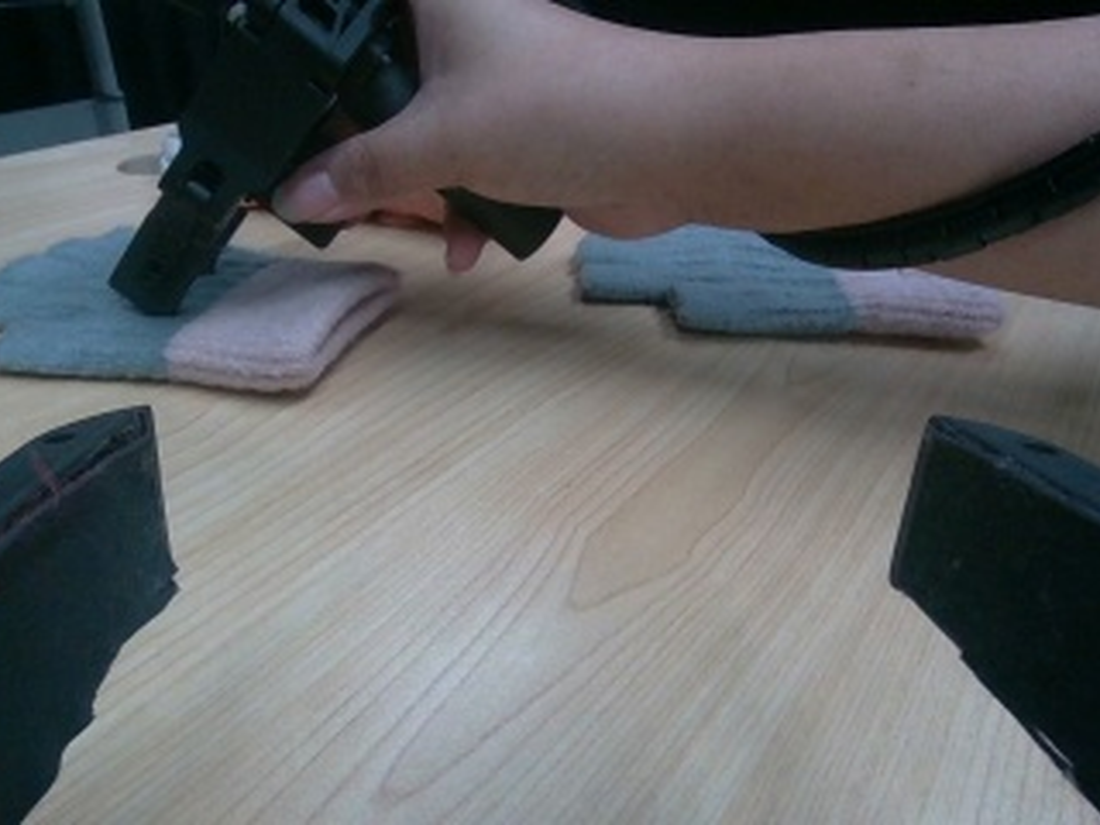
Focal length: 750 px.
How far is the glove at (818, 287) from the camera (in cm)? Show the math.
Physical size ~ 15.9 cm
Edge pixels: (574, 271), (1000, 299)
Size in pixels = sqrt((1000 - 574)**2 + (299 - 271)**2) = 427 px
Depth = focal length * physical size / size in pixels = 750 * 15.9 / 427 = 27.9 cm
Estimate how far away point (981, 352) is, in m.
0.27
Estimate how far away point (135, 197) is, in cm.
40.2
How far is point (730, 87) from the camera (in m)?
0.20
